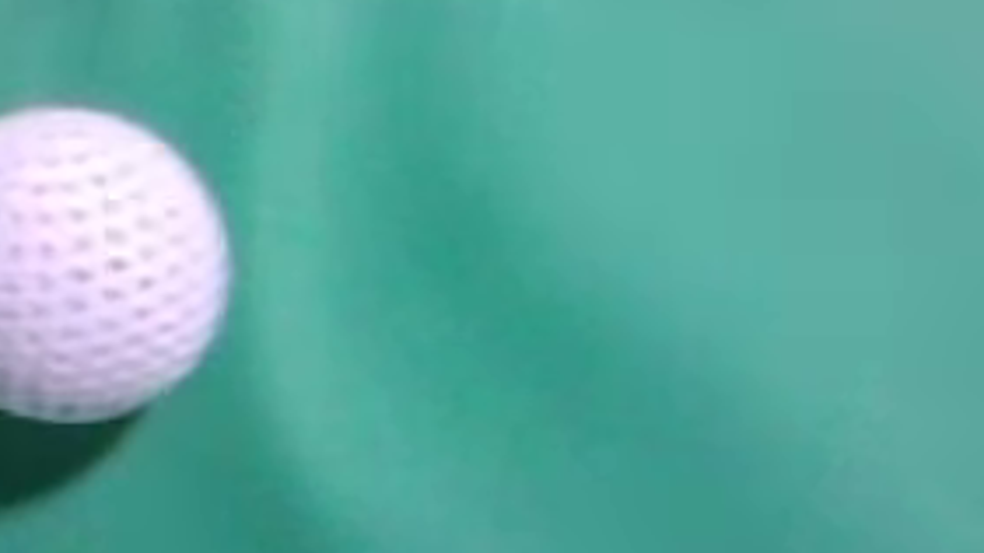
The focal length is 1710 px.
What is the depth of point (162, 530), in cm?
24.0
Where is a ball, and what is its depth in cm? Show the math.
Location: (71, 264)
Opposite edges: (68, 106), (68, 421)
Size in the image = 421 − 106 = 315 px
True size ≈ 3.9 cm
Depth = focal length × true size ÷ size in the image = 1710 × 3.9 ÷ 315 = 21.2 cm
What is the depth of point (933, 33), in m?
0.241
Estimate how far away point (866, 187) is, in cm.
23.9
